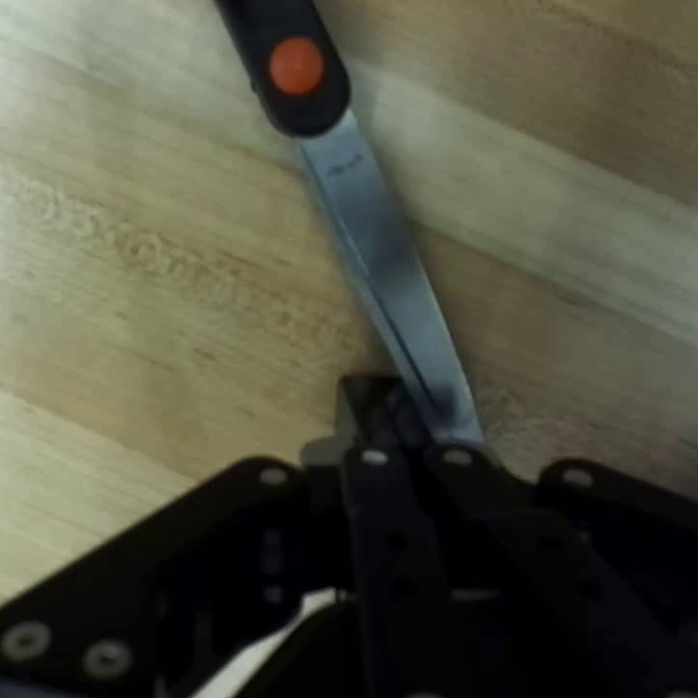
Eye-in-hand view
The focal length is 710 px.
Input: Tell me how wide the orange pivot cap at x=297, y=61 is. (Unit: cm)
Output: 1.1 cm.
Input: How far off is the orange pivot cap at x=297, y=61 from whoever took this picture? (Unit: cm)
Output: 14.5 cm.
